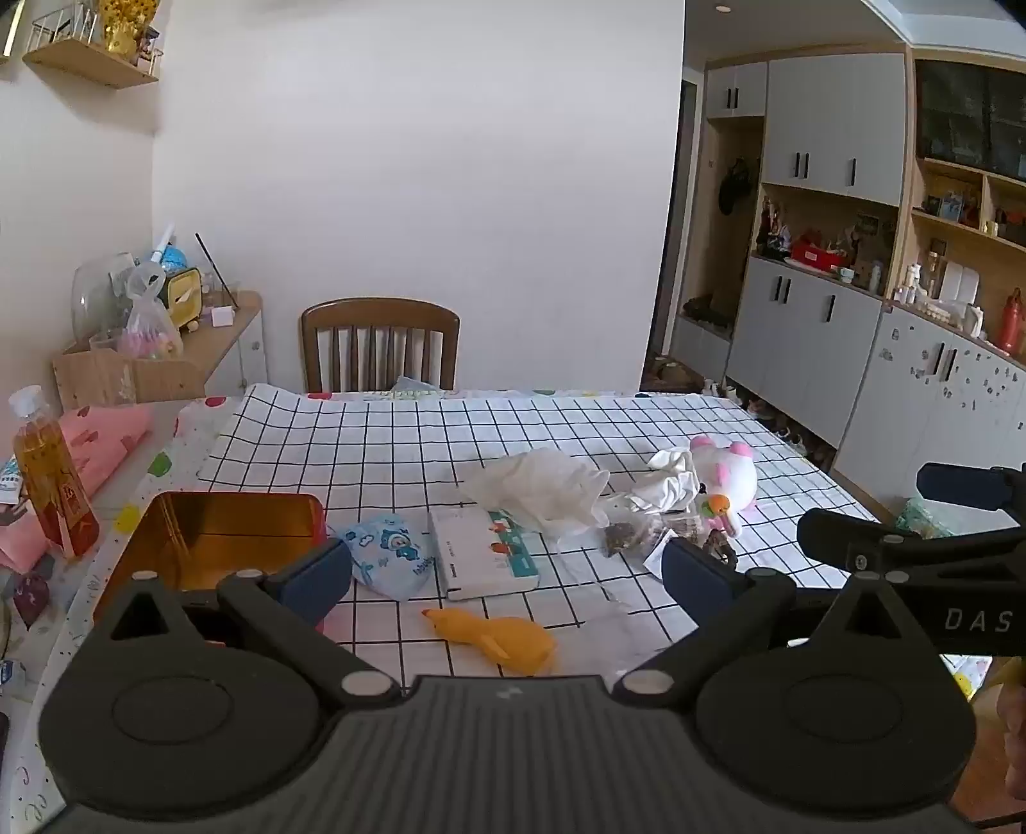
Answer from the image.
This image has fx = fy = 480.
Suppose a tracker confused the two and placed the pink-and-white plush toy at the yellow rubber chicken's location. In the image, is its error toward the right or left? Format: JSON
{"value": "left"}
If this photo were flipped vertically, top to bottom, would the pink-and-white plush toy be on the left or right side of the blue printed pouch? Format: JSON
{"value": "right"}
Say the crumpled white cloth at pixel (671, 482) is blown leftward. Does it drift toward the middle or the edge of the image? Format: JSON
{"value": "the middle"}
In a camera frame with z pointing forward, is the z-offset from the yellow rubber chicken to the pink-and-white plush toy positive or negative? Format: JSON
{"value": "positive"}
